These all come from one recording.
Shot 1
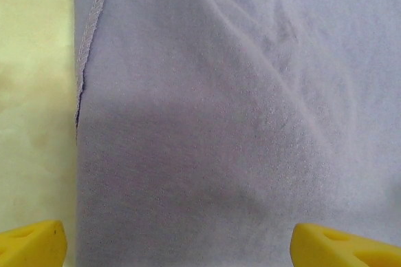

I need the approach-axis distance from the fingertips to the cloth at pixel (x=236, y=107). Around 86 mm
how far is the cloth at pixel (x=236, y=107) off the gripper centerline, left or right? 35 mm right
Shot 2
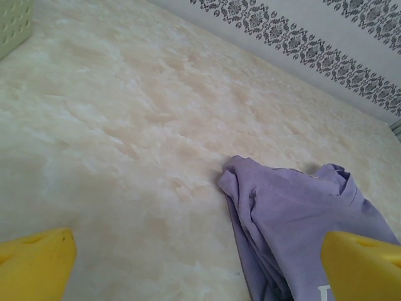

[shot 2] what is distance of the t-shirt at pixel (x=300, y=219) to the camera Around 271 mm
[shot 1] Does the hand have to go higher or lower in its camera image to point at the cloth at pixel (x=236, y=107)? Up
